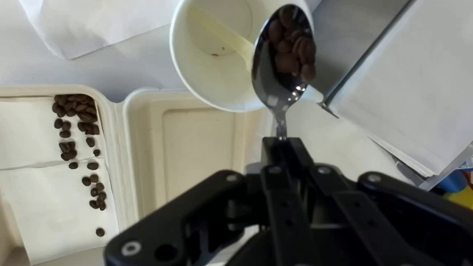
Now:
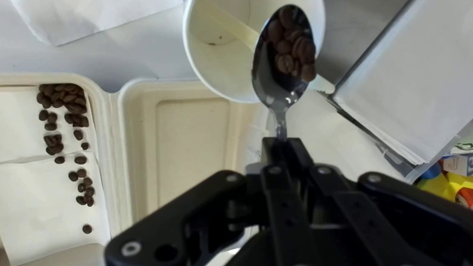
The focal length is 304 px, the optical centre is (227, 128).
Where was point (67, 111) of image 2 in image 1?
[80, 119]
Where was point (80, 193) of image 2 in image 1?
[93, 197]
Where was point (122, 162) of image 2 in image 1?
[128, 168]
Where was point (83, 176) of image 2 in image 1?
[95, 181]
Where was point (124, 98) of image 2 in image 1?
[128, 107]
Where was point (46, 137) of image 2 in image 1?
[60, 144]
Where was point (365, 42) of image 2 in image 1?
[361, 50]
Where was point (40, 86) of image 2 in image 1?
[55, 96]
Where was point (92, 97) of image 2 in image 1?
[100, 107]
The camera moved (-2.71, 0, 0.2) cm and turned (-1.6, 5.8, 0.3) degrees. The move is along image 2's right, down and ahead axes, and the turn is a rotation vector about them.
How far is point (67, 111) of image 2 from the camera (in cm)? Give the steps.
Same point in image 1: (80, 119)
Lens distortion: small
Without the rotation = (80, 119) rotated by (1.6, -5.8, -0.3) degrees = (40, 111)
Shift in x = 40 - 67 = -27 px
Pixels from centre = 40 - 227 = -187 px
Depth = (focal length × move right - pixels from centre × move ahead) / shift = (304 × (-2.71) - (-187) × 0.2) / (-27) = (-823.84 - (-37.4)) / (-27) = -786.44 / (-27) = 29.1 cm
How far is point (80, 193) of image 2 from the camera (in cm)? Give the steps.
Same point in image 1: (93, 197)
Lens distortion: small
Without the rotation = (93, 197) rotated by (1.6, -5.8, -0.3) degrees = (56, 192)
Shift in x = 56 - 80 = -24 px
Pixels from centre = 56 - 227 = -171 px
Depth = (focal length × move right - pixels from centre × move ahead) / shift = (304 × (-2.71) - (-171) × 0.2) / (-24) = (-823.84 - (-34.2)) / (-24) = -789.64 / (-24) = 32.9 cm
